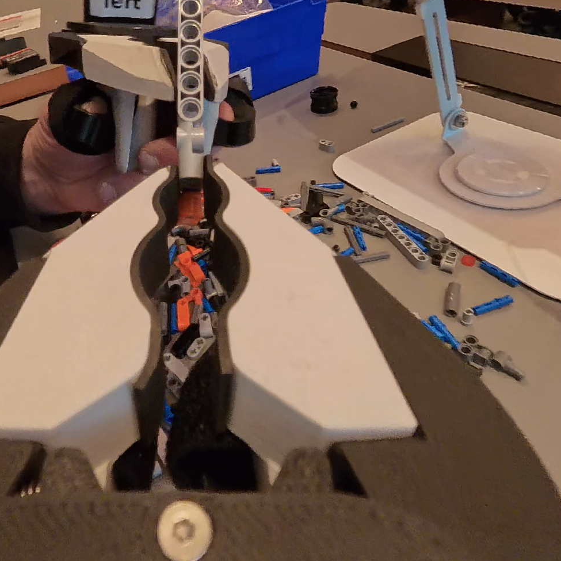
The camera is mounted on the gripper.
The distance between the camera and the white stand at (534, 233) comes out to 35.3 cm.
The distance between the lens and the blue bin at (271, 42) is 52.2 cm.
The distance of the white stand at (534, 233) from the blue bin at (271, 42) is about 34.7 cm.
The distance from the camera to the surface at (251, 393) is 7.3 cm.
